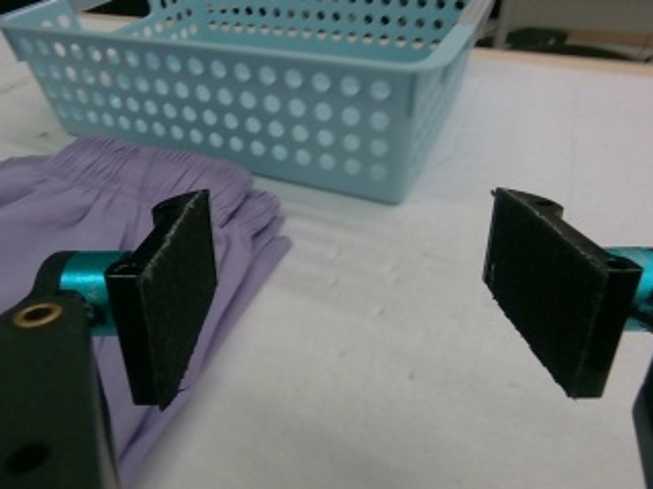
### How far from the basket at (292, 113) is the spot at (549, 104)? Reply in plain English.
From the spot at (549, 104) to the basket at (292, 113) it is 21.4 cm.

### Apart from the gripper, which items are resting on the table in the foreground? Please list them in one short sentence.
A light blue perforated basket and a piece of gathered purple fabric are resting on the table.

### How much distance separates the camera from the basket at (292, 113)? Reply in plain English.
Looking through the camera, the basket at (292, 113) is about 23.4 cm away.

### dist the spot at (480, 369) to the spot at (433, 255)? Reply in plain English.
A straight line from the spot at (480, 369) to the spot at (433, 255) would be 6.5 cm long.

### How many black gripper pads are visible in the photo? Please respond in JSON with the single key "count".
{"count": 2}

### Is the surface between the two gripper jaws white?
Yes, it is white.

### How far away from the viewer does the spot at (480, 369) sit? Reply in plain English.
Seen from the camera, the spot at (480, 369) lies at a depth of 17.5 cm.

